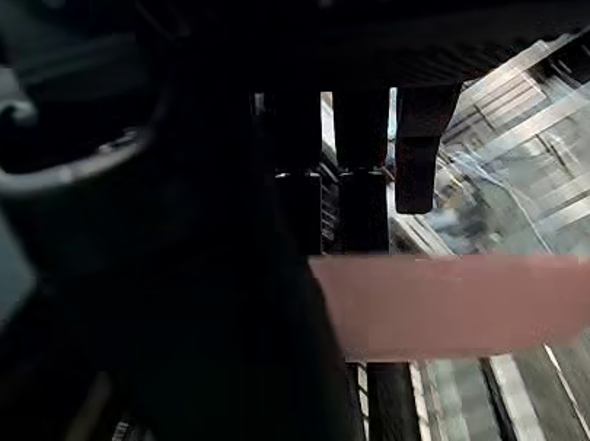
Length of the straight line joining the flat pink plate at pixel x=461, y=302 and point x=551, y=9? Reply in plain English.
The direct distance between the flat pink plate at pixel x=461, y=302 and point x=551, y=9 works out to 7 cm.
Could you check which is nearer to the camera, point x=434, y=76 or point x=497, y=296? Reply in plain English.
Of point x=434, y=76 and point x=497, y=296, the lower depth value goes to point x=434, y=76.
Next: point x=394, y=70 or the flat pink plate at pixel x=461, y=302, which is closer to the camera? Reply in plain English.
Between point x=394, y=70 and the flat pink plate at pixel x=461, y=302, the one more in the foreground is point x=394, y=70.
